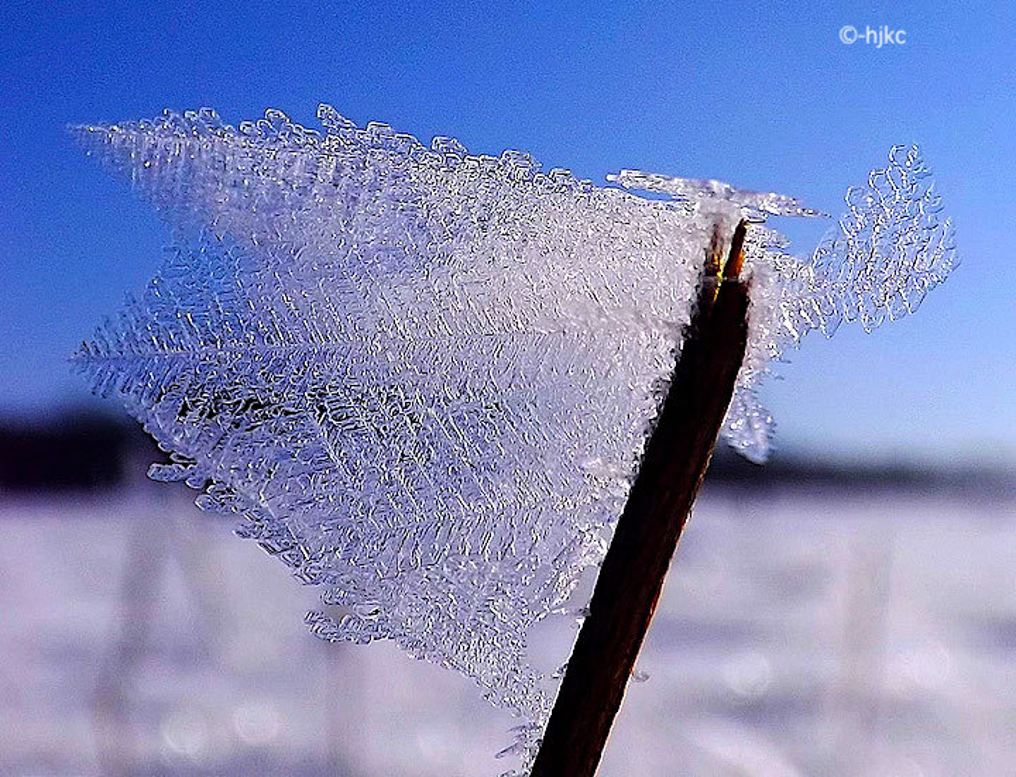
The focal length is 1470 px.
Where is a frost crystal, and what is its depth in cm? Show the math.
Position in the image: (450, 353)
Opposite edges: (91, 374), (944, 275)
Size in pixels = sqrt((944 - 91)^2 + (374 - 275)^2) = 859 px
Real size ≈ 4.0 cm
Distance from the camera = focal length * real size / size in pixels = 1470 * 4.0 / 859 = 6.8 cm
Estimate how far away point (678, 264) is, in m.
0.065
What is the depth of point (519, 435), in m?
0.070
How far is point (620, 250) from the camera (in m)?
0.067
